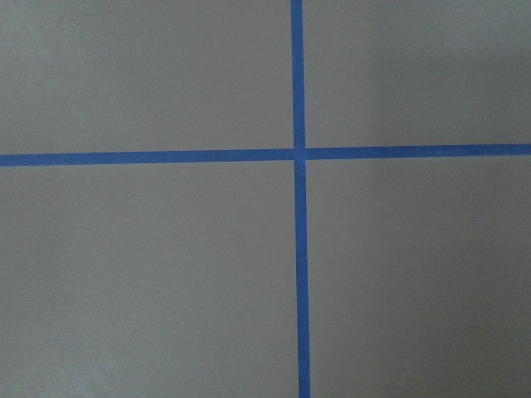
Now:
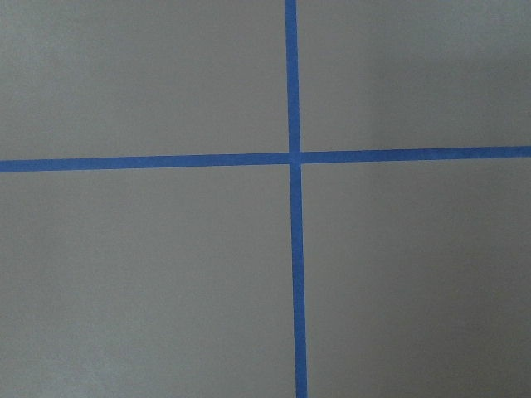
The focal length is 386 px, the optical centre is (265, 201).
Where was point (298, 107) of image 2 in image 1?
[303, 103]
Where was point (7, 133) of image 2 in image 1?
[11, 127]
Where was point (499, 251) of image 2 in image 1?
[505, 249]
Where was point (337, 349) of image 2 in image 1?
[340, 346]
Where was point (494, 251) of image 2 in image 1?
[500, 249]
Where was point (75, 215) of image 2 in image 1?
[79, 209]
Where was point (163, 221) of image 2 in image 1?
[167, 217]
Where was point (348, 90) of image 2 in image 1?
[353, 86]
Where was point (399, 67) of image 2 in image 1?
[405, 63]
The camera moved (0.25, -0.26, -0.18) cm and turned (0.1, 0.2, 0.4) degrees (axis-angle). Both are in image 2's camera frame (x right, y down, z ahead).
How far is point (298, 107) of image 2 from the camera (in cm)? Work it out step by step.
Same point in image 1: (303, 103)
Lens distortion: small
Without the rotation = (303, 103) rotated by (-0.1, -0.2, -0.4) degrees = (301, 103)
Parallax in y = 103 - 107 = -4 px, too small to triangulate
Depth ~ 33.4 cm
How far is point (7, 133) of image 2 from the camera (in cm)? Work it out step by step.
Same point in image 1: (11, 127)
Lens distortion: small
Without the rotation = (11, 127) rotated by (-0.1, -0.2, -0.4) degrees = (9, 129)
Parallax in y = 129 - 133 = -4 px, too small to triangulate
Depth ~ 33.4 cm
